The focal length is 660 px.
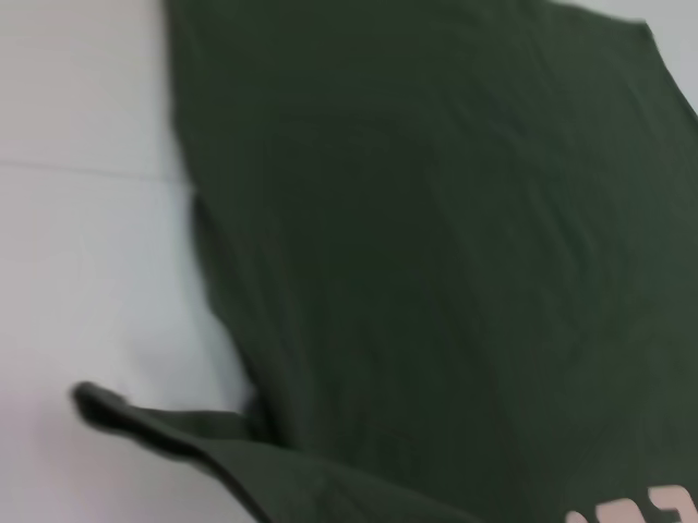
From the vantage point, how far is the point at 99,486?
0.259 metres

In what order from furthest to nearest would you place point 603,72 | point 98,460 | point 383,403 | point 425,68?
1. point 603,72
2. point 425,68
3. point 383,403
4. point 98,460

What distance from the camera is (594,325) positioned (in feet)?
1.392

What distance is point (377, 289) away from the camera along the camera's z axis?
36.6cm

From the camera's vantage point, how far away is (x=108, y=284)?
30.7 centimetres

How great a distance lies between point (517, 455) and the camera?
0.341 m

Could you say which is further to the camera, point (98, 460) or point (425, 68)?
point (425, 68)

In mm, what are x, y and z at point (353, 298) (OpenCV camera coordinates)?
(7, 17, 356)

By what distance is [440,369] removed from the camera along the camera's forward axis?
0.352 meters

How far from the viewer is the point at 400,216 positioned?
40.7 centimetres

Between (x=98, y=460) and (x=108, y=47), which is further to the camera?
(x=108, y=47)

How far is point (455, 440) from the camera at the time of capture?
0.331 meters

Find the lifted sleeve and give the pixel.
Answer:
(143, 418)

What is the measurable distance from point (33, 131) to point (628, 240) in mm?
399

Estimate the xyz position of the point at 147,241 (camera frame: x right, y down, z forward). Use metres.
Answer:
(-0.096, -0.012, 0.329)

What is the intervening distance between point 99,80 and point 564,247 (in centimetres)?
31.2

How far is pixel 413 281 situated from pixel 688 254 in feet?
0.847

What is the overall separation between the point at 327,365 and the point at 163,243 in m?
0.102
